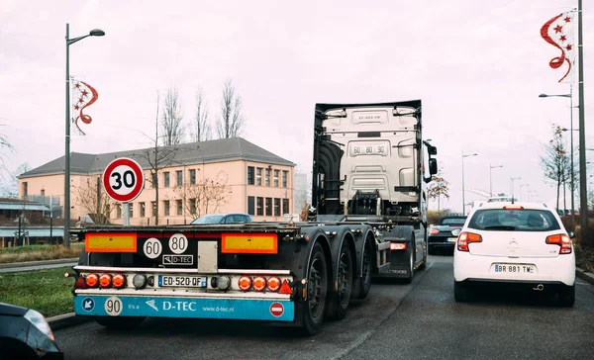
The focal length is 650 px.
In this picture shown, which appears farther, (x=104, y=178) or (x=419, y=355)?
(x=104, y=178)

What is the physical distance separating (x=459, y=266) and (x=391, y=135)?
5604 millimetres

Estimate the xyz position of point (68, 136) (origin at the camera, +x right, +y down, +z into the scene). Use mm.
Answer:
(-7490, -1414, 21375)

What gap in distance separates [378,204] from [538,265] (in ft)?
18.1

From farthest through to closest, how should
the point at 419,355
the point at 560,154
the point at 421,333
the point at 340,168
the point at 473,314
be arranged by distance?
the point at 560,154, the point at 340,168, the point at 473,314, the point at 421,333, the point at 419,355

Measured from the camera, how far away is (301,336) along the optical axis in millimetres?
6879

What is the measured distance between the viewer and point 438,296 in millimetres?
10477

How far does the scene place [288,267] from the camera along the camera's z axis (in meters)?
6.50

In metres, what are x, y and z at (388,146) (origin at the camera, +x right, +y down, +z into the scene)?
(2.02, -0.73, 14.34)

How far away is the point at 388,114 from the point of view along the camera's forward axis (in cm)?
1446

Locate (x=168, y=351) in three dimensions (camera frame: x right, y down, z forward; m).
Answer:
(-1.23, 1.64, 6.23)

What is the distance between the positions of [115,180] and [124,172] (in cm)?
17

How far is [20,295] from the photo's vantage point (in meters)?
9.88

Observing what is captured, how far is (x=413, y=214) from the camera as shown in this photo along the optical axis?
14180mm

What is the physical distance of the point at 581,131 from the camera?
19.0 m

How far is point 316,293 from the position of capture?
7.12 metres

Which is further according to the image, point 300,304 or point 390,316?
point 390,316

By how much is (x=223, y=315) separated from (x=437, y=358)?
2083mm

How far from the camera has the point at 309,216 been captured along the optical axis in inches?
571

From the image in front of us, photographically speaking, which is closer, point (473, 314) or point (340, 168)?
point (473, 314)

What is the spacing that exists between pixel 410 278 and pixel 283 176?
184ft

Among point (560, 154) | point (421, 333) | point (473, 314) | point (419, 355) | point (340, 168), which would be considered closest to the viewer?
point (419, 355)

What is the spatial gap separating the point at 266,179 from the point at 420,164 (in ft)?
172
